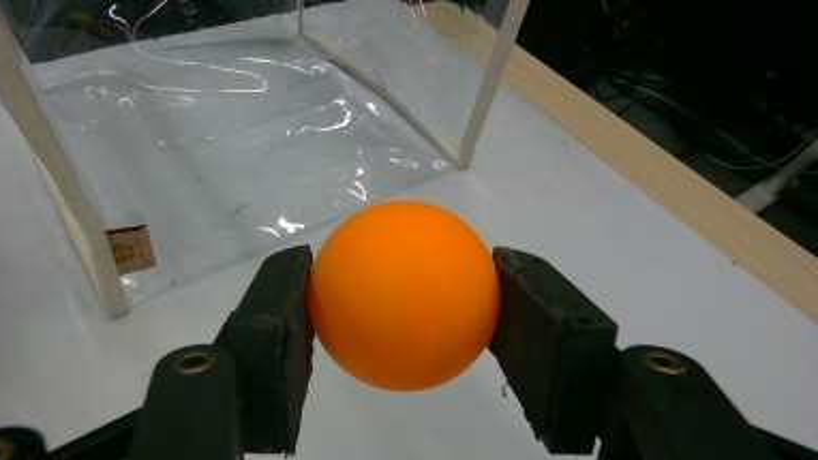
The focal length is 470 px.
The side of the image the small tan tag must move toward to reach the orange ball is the right.
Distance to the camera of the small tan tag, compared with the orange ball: farther.
